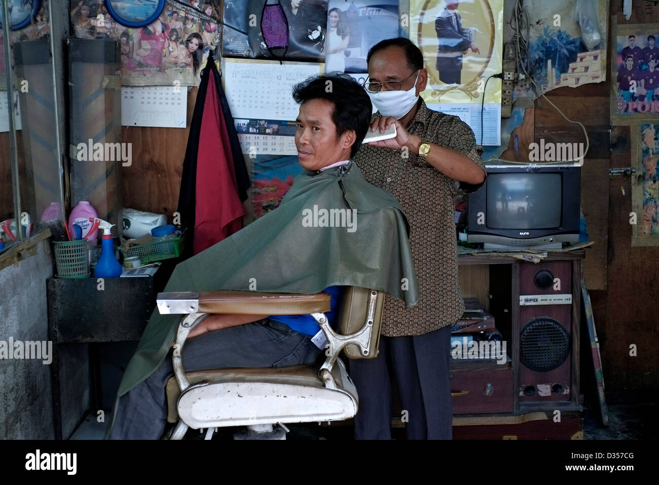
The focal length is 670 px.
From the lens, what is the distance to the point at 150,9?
307 centimetres

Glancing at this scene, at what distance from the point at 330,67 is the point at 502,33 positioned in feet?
2.78

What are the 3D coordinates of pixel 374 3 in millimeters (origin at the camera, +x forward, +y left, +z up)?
(3160, -213, 1134)

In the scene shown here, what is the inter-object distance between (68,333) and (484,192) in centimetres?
184

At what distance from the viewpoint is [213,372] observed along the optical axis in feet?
6.04

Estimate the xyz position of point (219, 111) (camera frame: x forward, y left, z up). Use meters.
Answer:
(3.11, 0.51, 0.61)

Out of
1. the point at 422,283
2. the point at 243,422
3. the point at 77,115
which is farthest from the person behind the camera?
the point at 77,115

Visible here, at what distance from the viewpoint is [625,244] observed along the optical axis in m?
3.37

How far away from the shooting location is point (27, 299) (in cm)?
243

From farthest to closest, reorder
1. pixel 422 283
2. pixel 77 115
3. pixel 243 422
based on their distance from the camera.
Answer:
pixel 77 115 > pixel 422 283 > pixel 243 422

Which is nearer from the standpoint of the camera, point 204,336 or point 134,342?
point 204,336

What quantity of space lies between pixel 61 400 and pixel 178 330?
1241mm

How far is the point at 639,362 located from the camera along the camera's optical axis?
11.3 feet

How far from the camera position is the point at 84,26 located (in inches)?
119

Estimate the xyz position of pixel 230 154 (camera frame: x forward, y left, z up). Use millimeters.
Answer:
(3129, 463, 411)

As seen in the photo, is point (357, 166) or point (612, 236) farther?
point (612, 236)

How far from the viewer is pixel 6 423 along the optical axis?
2230 mm

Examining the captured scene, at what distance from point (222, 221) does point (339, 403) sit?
1.44 metres

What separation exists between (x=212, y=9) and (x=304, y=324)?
1831 mm

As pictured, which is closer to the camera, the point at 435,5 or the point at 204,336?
the point at 204,336

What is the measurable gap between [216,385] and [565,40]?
248 cm

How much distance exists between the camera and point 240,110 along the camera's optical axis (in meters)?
3.20
